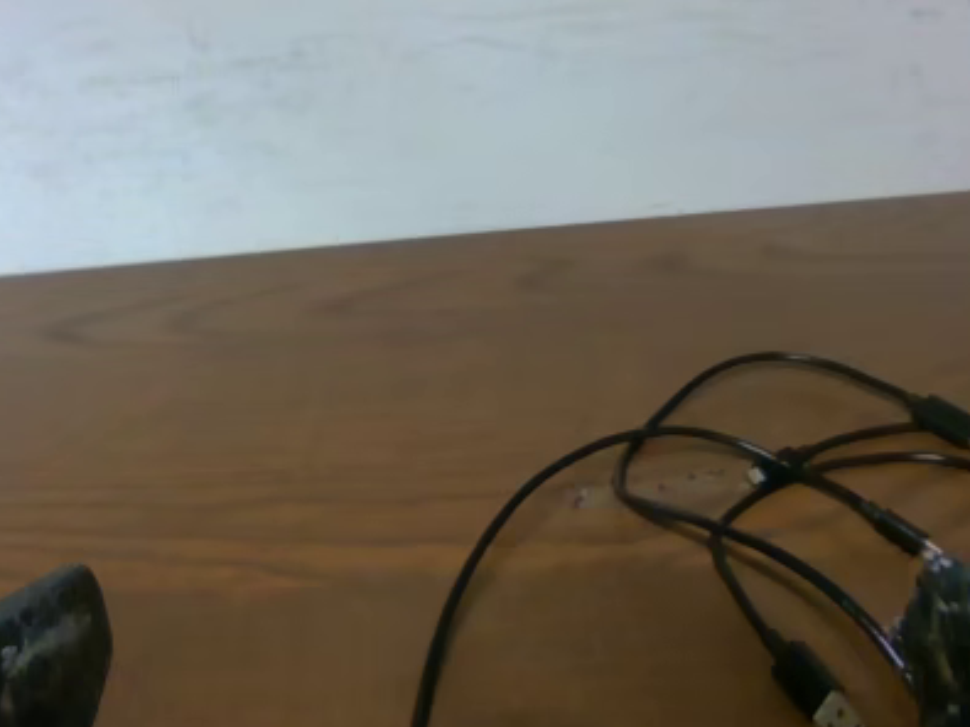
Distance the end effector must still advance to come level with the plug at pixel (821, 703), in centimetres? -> The fingertips would come level with the plug at pixel (821, 703) after a forward move of 11.0 cm.
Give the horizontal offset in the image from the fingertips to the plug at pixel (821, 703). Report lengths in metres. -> The side-to-side move that centers the gripper on the plug at pixel (821, 703) is 0.104 m right.
